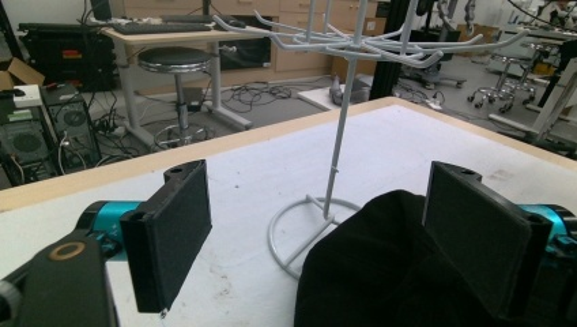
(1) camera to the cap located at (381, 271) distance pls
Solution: 0.22 m
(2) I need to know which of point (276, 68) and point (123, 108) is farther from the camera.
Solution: point (276, 68)
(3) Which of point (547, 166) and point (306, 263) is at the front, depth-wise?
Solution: point (306, 263)
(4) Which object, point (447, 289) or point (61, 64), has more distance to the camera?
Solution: point (61, 64)
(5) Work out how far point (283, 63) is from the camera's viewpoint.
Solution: 2.99 m
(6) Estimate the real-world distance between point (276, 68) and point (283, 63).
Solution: 0.09 m
